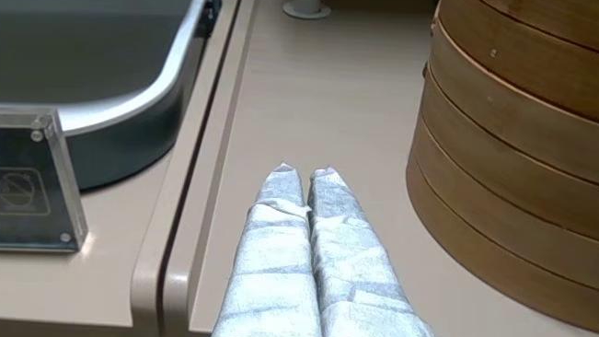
Can you tell how far the spot at (380, 206) is from the camera?
Answer:
~440 mm
Check: the spot at (538, 59) nearer than 130 mm to camera? Return a boolean.
Answer:
False
For the log: distance between the spot at (380, 206) and the spot at (326, 97)?
Answer:
~148 mm
Say how far the spot at (538, 59) is from the spot at (106, 311).
Answer:
~278 mm
Note to self: check how much farther the spot at (326, 97) is from the camera than the spot at (448, 326).
Answer:
~193 mm
Please verify whether the lens is less than 100 mm from the spot at (106, 311). Return a boolean.
Answer:
False
Report the depth value at the spot at (473, 161).
Answer:
~361 mm
What's the camera depth reading for the spot at (111, 168)?
Answer:
~435 mm
